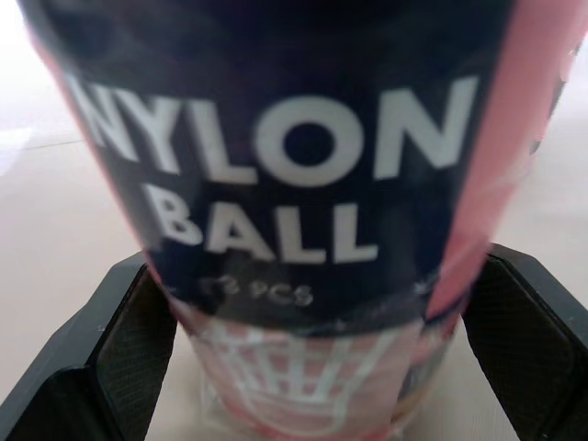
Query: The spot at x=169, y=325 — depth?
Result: 7.8 centimeters
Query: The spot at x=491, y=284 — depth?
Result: 7.3 centimeters
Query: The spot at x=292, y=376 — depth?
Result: 6.0 centimeters
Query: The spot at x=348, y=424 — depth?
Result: 6.6 centimeters
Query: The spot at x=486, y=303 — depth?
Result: 7.4 centimeters
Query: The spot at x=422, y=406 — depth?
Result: 7.6 centimeters
